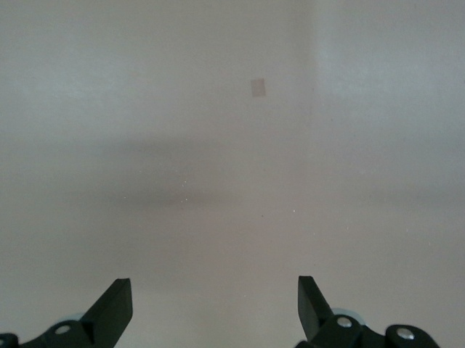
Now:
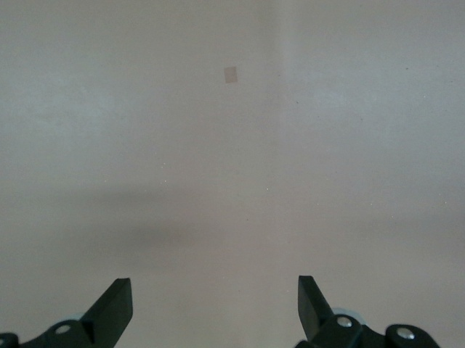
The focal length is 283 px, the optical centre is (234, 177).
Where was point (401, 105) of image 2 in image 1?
[452, 123]
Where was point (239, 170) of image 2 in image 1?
[264, 190]
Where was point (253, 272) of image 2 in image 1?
[276, 290]
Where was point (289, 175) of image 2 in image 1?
[318, 197]
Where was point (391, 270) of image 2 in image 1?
[422, 296]
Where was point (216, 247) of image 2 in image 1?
[238, 265]
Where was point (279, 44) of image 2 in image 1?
[314, 53]
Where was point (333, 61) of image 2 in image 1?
[376, 72]
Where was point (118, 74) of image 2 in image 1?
[135, 86]
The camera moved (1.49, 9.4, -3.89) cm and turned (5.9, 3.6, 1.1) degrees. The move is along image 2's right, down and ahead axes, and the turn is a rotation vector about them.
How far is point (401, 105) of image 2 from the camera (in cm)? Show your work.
In image 1: (452, 123)
Lens distortion: small
Without the rotation = (452, 123) rotated by (-5.9, -3.6, -1.1) degrees = (421, 151)
Parallax in y = 151 - 105 = 46 px
Pixels from centre = 151 - 177 = -26 px
Depth = (focal length · move down - pixels from centre · move ahead) / parallax = (283 · 9.4 - (-26) · (-3.89)) / 46 = (2660.2 - 101.14) / 46 = 2559.06 / 46 = 55.6 cm
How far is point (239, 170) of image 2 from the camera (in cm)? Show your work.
In image 1: (264, 190)
Lens distortion: small
Without the rotation = (264, 190) rotated by (-5.9, -3.6, -1.1) degrees = (247, 219)
Parallax in y = 219 - 170 = 49 px
Pixels from centre = 219 - 177 = 42 px
Depth = (focal length · move down - pixels from centre · move ahead) / parallax = (283 · 9.4 - 42 · (-3.89)) / 49 = (2660.2 - (-163.38)) / 49 = 2823.58 / 49 = 57.6 cm
